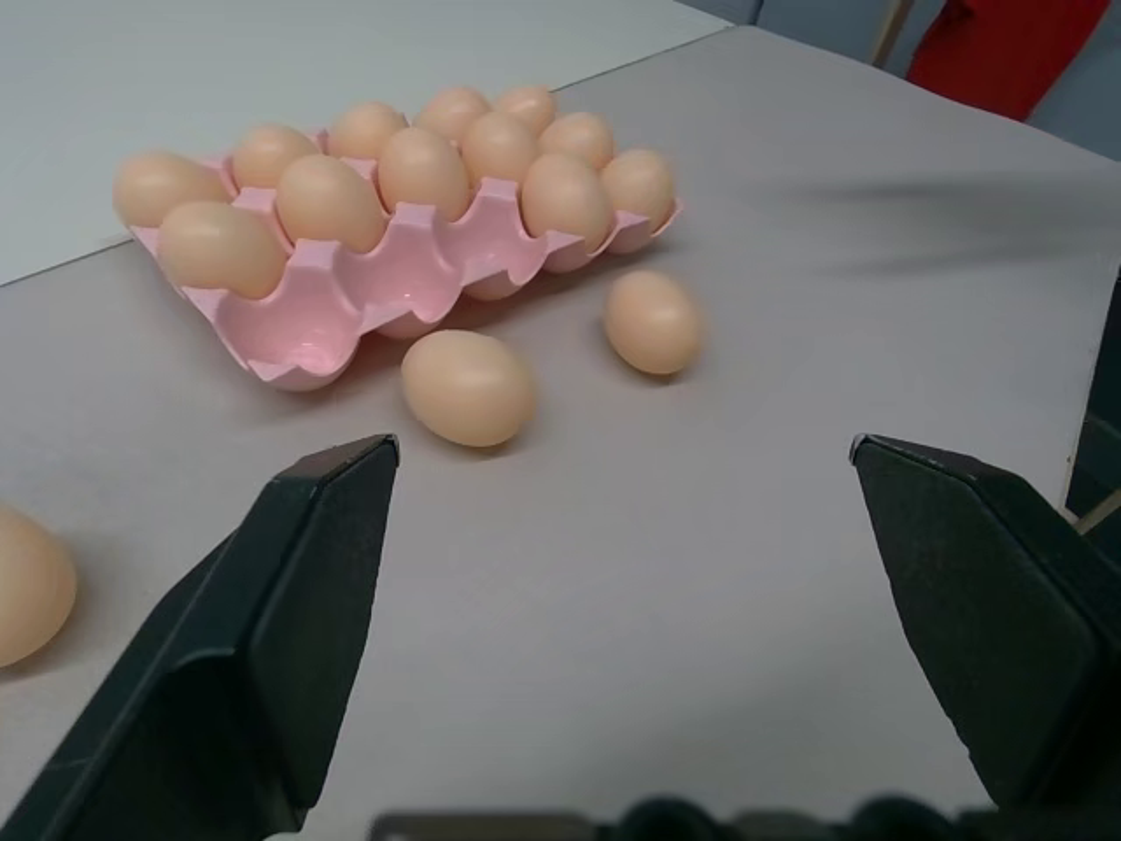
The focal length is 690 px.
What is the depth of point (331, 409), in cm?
25.5
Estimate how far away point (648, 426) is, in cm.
26.9
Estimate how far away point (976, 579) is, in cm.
7.4
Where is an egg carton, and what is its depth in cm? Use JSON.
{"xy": [293, 337], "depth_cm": 25.4}
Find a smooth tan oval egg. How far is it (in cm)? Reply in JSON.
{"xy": [153, 183], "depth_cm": 26.6}
